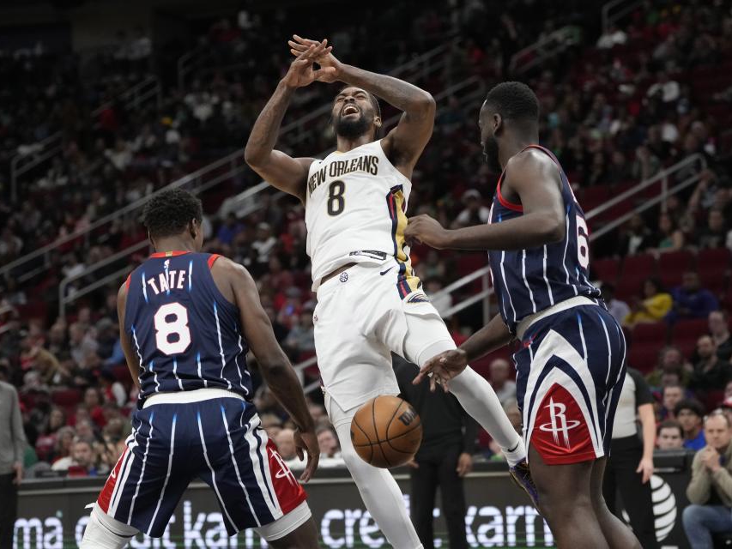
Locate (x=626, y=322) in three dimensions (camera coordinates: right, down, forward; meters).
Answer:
(3.14, 0.59, 14.13)

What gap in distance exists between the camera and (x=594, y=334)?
478cm

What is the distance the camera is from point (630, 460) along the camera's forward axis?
8.96 metres

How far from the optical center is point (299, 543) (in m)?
5.02

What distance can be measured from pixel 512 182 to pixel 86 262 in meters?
17.2

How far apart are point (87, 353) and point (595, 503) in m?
13.8

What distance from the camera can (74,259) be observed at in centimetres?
2120

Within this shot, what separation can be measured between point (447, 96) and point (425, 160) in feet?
8.57

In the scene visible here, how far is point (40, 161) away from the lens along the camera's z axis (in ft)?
84.4

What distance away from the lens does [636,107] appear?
1815 centimetres

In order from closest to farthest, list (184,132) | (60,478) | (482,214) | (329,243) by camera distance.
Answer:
1. (329,243)
2. (60,478)
3. (482,214)
4. (184,132)

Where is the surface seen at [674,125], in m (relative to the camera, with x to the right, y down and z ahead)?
(4.54, -2.19, 17.16)

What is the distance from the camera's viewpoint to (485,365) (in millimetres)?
14509

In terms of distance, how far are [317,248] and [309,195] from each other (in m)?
0.35

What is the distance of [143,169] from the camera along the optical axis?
23511 mm

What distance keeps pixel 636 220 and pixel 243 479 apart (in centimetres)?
1126

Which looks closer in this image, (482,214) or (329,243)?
(329,243)

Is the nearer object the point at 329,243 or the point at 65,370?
the point at 329,243

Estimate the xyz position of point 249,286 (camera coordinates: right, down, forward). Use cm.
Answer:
(-51, 5, 515)

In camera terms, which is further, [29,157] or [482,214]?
[29,157]

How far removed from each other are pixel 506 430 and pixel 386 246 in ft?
3.62

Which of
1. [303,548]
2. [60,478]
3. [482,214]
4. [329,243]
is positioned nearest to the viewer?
[303,548]

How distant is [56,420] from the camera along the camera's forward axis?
603 inches
